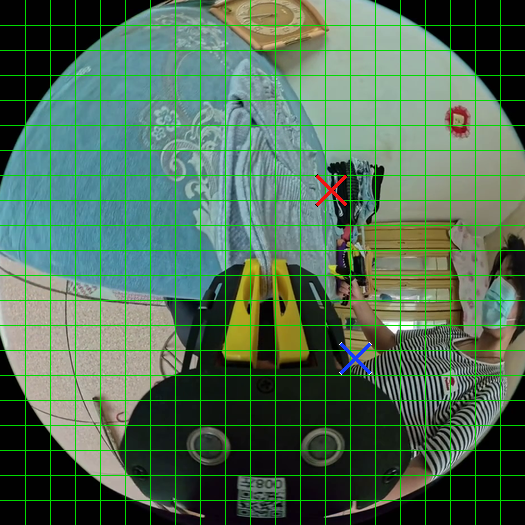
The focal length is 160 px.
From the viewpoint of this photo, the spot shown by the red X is 1131 mm away.
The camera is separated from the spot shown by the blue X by 1757 mm.
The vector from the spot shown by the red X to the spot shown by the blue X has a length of 2196 mm.
